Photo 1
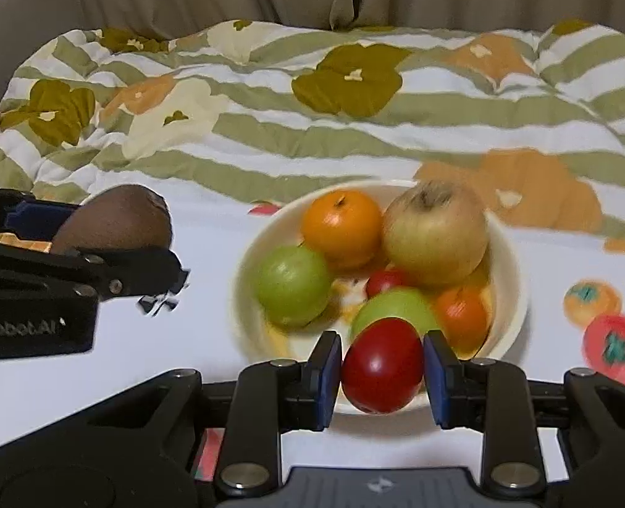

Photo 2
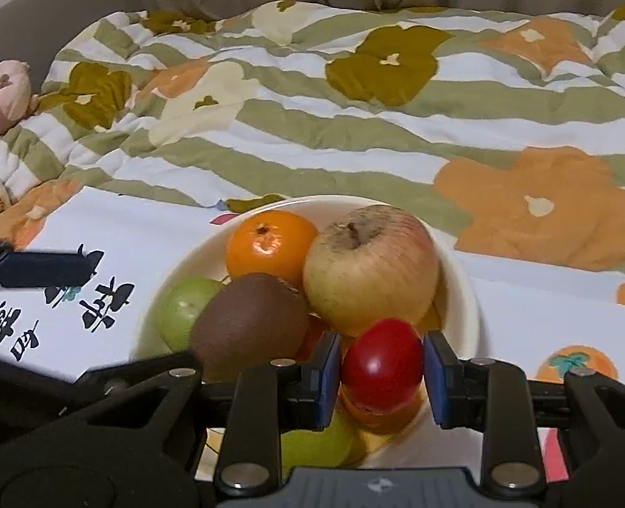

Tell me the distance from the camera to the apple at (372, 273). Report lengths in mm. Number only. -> 216
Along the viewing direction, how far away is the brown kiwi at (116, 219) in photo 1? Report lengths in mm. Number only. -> 173
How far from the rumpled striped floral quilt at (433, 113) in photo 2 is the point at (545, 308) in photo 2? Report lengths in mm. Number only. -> 537
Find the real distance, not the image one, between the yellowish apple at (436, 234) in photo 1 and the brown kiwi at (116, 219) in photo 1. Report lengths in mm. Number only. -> 186
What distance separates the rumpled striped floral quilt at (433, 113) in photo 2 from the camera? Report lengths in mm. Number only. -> 712
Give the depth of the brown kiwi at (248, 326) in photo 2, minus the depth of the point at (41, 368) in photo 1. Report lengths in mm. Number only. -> -113
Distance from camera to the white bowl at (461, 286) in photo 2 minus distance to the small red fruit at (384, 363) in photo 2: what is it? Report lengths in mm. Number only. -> 106
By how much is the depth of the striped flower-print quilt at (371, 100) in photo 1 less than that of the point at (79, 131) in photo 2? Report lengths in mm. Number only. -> 143
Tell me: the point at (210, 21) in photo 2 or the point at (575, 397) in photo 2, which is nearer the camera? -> point at (575, 397) in photo 2
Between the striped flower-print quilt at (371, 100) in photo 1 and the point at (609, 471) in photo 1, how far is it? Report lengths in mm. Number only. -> 870
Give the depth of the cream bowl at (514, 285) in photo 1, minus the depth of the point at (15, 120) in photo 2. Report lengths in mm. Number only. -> -695
